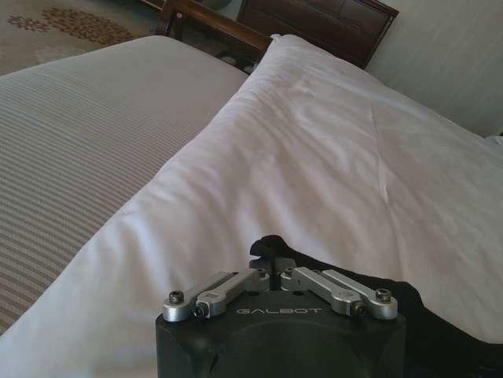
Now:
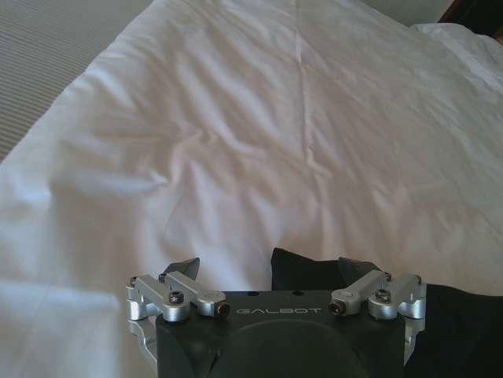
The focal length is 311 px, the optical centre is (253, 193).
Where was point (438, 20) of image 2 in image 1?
out of view
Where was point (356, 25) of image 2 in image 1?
[439, 144]
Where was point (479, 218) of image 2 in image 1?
out of view
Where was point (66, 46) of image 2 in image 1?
[124, 150]
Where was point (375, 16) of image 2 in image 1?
[454, 130]
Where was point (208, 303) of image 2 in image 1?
moved
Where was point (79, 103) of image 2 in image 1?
[96, 285]
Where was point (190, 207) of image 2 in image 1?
out of view
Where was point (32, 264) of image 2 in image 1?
out of view
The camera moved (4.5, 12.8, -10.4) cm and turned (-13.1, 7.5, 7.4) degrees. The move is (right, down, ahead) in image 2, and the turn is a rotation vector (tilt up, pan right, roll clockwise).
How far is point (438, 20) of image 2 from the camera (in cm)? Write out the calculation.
Match in image 1: out of view, so can't triangulate
Depth by eye ≈ 305.3 cm
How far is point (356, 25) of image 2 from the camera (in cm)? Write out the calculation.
Match in image 1: (439, 144)
Lens distortion: small
Without the rotation = (439, 144) rotated by (13.1, -7.5, -7.4) degrees = (386, 51)
Parallax in x = 386 − 356 = 30 px
Pixels from centre = 386 − 253 = 133 px
Depth = (focal length × move right − pixels from centre × move ahead) / parallax = (311 × 4.5 − 133 × (-10.4)) / 30 = (1399.5 − (-1383.2)) / 30 = 2782.7 / 30 = 92.8 cm
